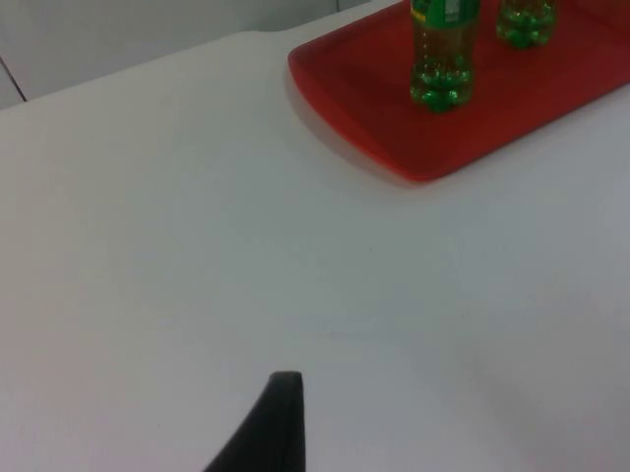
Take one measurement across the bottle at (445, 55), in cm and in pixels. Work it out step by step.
Actual size ≈ 5.3 cm
Endpoints: (415, 55), (472, 56)
Apparent size = √((472 − 415)² + (56 − 55)²) = 57 px
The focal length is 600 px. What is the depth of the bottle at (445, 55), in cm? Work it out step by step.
Distance from the camera = focal length × actual size / apparent size = 600 × 5.3 / 57 = 55.8 cm
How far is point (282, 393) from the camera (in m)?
0.104
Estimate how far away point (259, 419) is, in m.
0.094
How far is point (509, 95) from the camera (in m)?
0.610
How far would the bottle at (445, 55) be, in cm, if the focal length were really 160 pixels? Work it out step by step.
Distance from the camera = focal length × actual size / apparent size = 160 × 5.3 / 57 = 14.9 cm
